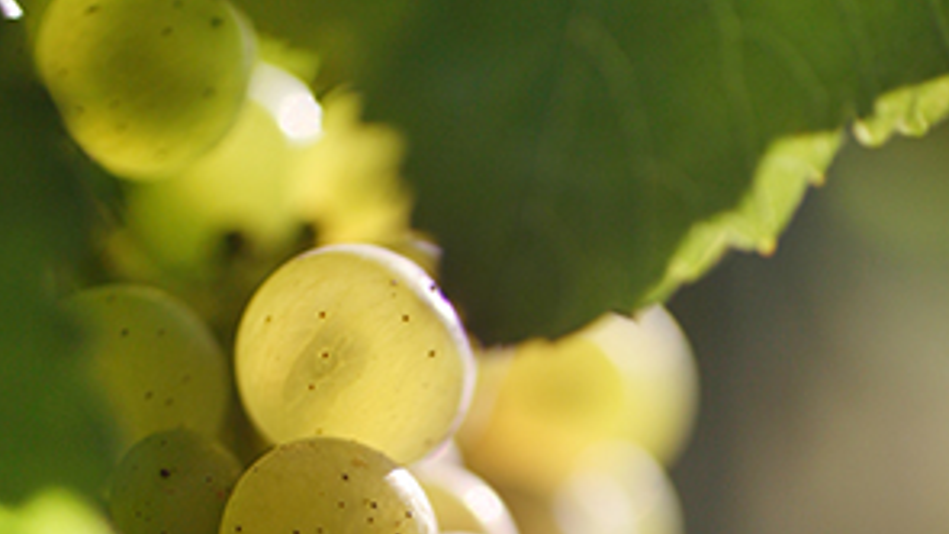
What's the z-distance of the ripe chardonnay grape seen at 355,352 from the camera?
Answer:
5.1 in
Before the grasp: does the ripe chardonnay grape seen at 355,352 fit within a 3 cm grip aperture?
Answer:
yes
